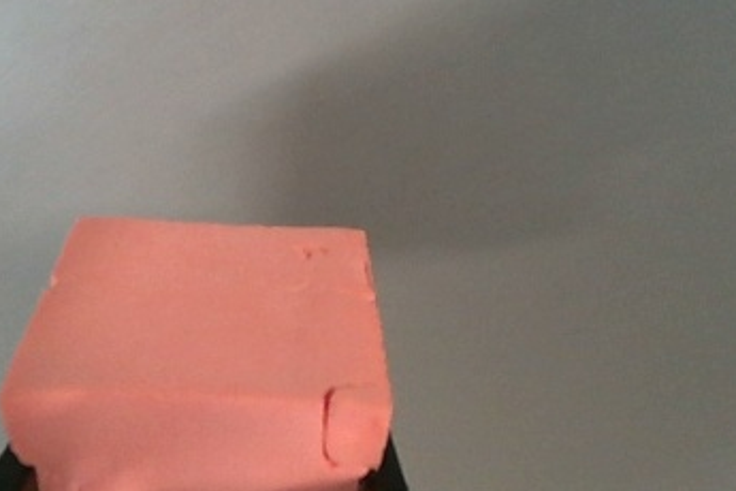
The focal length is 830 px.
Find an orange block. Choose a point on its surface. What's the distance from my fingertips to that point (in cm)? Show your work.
Where the fingertips would meet: at (206, 475), depth ≈ 16.4 cm
Orange block: at (197, 404), depth ≈ 12.6 cm
Ahead = object depth - fingertip depth = 12.6 - 16.4 = -3.8 cm
Right of the fingertips ≈ 0.1 cm
Down from the fingertips ≈ -2.5 cm
Total distance = sqrt(ahead^2 + right^2 + down^2) = sqrt((-3.8)^2 + 0.1^2 + (-2.5)^2) = 4.5 cm
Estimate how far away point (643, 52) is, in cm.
26.1
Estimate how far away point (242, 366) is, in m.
0.133
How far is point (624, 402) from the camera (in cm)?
29.6
